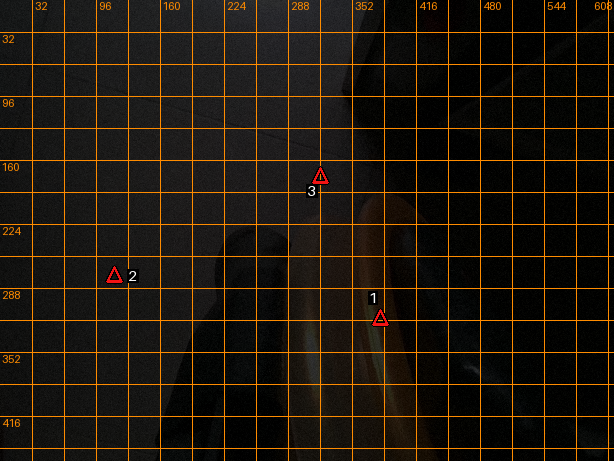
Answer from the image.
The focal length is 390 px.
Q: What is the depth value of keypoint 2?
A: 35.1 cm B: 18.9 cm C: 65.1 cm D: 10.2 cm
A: C: 65.1 cm
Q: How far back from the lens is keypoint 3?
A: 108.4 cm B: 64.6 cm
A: B: 64.6 cm
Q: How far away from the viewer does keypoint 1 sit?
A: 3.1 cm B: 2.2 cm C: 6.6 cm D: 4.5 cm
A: C: 6.6 cm
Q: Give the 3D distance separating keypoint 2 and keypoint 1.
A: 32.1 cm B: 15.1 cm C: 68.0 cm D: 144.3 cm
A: C: 68.0 cm
